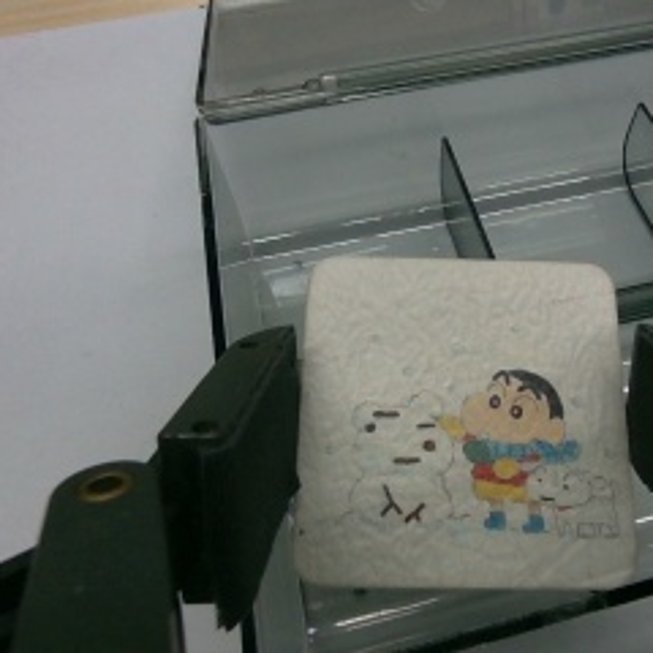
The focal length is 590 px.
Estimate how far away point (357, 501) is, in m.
0.087
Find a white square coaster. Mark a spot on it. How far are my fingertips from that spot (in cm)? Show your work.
Where the fingertips would meet: pixel (466, 366), depth ≈ 11.4 cm
White square coaster: pixel (461, 458), depth ≈ 8.8 cm
Forward = object depth − fingertip depth = 8.8 − 11.4 = -2.6 cm
Right of the fingertips ≈ -0.3 cm
Down from the fingertips ≈ 1.2 cm
Distance = √(forward² + right² + down²) = √((-2.6)² + (-0.3)² + 1.2²) = 2.9 cm
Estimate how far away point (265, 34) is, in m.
0.217
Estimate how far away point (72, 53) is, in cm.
22.5
